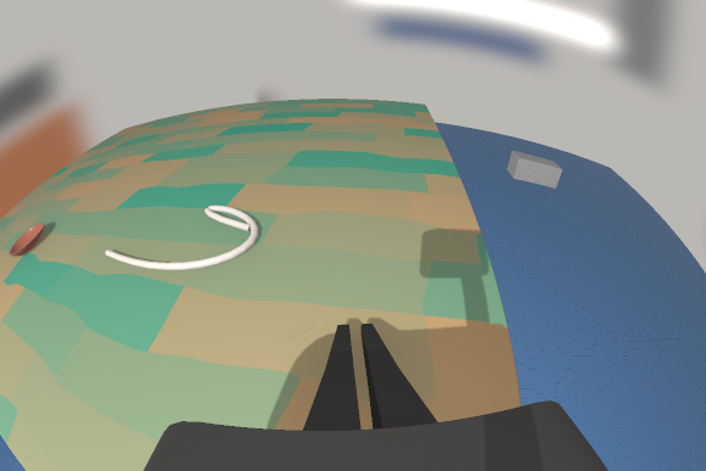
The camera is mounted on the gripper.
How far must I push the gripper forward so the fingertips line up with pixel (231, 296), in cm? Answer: 3.7 cm
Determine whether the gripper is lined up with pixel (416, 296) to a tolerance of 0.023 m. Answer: No
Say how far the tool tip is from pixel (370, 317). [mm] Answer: 21 mm
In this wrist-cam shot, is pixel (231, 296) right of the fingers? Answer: No
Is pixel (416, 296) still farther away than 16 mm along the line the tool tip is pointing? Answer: Yes
